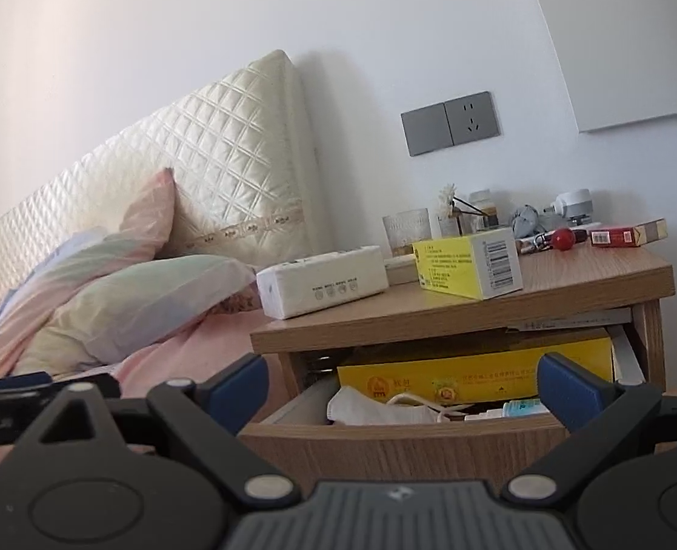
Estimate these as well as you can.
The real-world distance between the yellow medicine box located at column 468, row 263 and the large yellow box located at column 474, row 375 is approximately 12.5 centimetres.
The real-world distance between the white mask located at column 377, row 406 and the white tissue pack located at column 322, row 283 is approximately 15.7 centimetres.
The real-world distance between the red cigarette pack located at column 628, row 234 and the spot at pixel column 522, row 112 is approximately 41.1 centimetres.
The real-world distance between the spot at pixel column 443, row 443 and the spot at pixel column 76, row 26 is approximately 173.2 centimetres.
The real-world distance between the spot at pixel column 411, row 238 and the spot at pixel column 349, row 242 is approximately 19.6 centimetres.
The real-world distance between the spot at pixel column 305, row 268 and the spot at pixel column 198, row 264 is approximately 22.0 centimetres.
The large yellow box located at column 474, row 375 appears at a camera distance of 41.4 centimetres.
